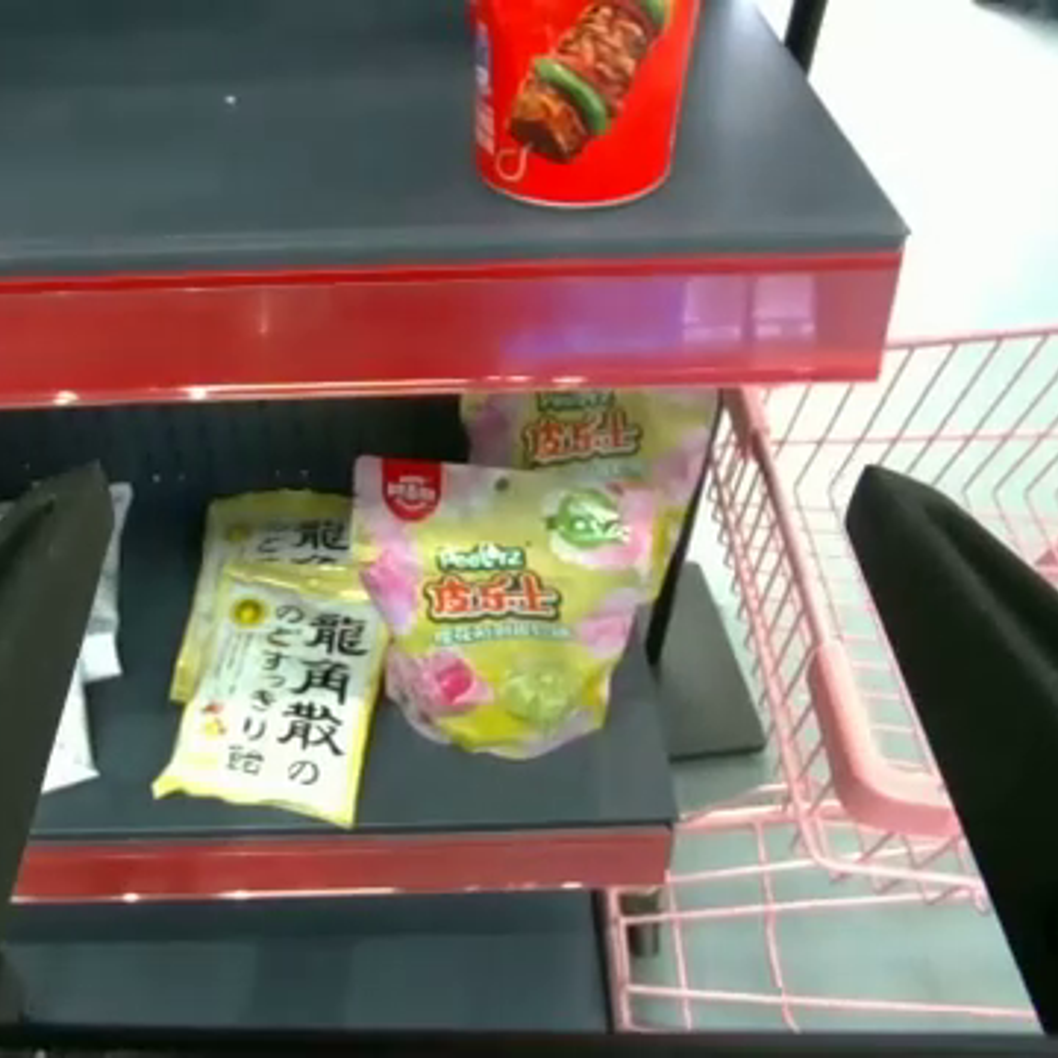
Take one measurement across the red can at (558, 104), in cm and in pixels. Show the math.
Physical size ≈ 6.0 cm
Edge pixels: (477, 104), (677, 104)
Size in pixels = 677 - 477 = 200 px
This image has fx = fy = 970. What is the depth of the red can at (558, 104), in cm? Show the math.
Depth = focal length · physical size / size in pixels = 970 · 6.0 / 200 = 29.1 cm
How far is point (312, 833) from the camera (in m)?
0.603
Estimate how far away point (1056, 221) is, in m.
2.015
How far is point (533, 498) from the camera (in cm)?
54.2
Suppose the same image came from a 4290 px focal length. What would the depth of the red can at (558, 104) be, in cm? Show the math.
Depth = focal length · physical size / size in pixels = 4290 · 6.0 / 200 = 128.7 cm
